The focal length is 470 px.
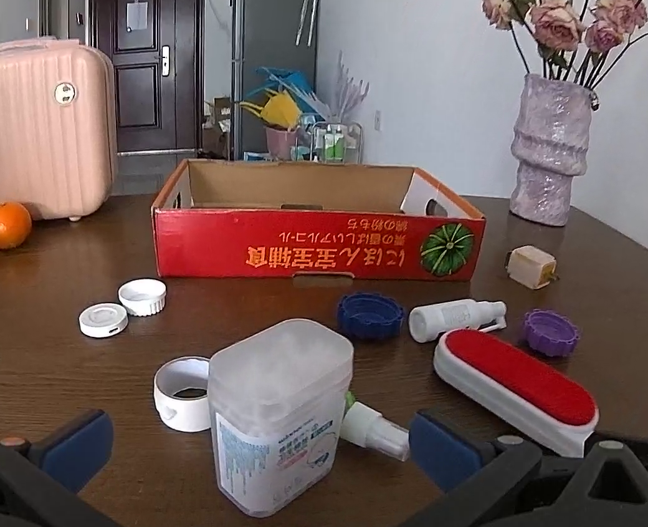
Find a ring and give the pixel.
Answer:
[181,391]

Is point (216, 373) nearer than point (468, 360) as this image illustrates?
Yes

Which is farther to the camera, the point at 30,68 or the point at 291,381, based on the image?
the point at 30,68

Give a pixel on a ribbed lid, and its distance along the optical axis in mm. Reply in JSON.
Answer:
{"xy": [142, 298], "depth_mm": 366}

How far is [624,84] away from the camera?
0.715 meters

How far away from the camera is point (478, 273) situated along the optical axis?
50.2cm

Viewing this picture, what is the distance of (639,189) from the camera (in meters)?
0.720

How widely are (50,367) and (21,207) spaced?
28.6cm

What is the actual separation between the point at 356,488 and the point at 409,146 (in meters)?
1.632

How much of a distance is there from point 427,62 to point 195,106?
349.4cm

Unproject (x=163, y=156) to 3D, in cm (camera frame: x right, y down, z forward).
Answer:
(-155.6, -107.5, 433.8)

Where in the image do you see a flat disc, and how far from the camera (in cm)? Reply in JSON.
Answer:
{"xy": [103, 320], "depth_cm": 33.7}

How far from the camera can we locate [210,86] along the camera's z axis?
4419mm

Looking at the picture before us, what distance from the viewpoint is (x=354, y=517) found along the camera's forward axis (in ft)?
0.688

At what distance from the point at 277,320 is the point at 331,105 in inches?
97.97

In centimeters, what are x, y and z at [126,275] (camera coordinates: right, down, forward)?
(-19.2, 1.0, 42.6)

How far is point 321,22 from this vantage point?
108.98 inches

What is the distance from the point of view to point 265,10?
2.738m

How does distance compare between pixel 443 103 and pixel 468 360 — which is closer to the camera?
pixel 468 360

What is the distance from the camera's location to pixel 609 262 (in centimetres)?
59.9
